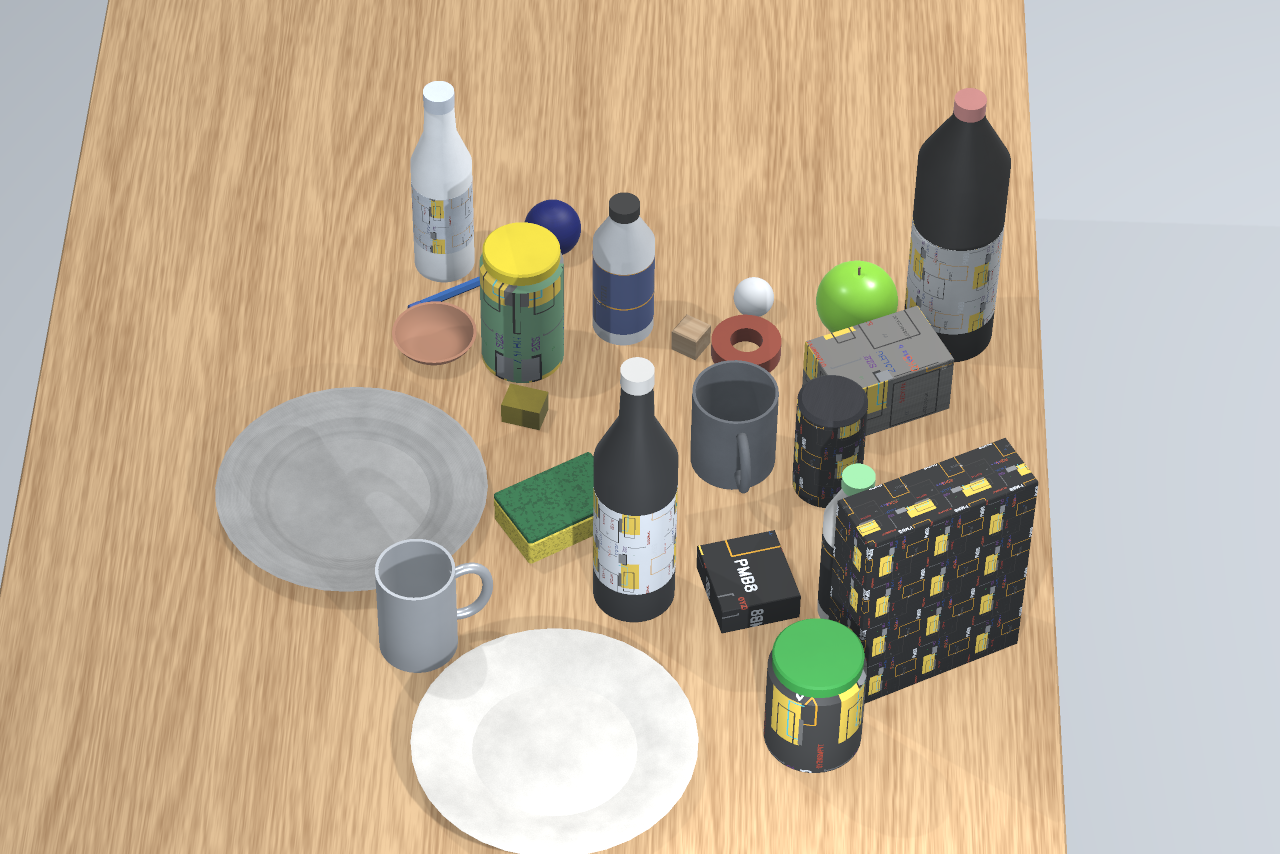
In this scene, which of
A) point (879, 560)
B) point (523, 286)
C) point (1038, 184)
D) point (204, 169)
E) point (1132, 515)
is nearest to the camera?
point (879, 560)

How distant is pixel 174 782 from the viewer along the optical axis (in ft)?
11.454

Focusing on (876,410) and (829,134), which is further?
(829,134)

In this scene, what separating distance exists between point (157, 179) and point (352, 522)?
1.683 feet

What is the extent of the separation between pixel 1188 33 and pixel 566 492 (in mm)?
1697

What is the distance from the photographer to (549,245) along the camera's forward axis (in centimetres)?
373.5

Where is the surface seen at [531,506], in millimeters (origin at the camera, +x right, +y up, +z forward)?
(-101, -74, 3667)

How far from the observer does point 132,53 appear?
13.551 ft

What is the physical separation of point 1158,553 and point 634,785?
117.5 cm

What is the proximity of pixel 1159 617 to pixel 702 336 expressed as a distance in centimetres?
84.4

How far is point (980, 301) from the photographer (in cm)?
379.2

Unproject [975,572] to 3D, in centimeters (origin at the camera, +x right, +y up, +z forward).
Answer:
(29.8, -12.9, 349.4)

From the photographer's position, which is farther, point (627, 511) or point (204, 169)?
point (204, 169)

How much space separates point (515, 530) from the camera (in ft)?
12.011

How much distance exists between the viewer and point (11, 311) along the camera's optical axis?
471.8 cm

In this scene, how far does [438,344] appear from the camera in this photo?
3.848 m

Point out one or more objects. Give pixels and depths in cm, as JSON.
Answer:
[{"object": "bottle", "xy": [442, 191], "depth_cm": 381.7}]

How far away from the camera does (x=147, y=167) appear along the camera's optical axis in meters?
4.016
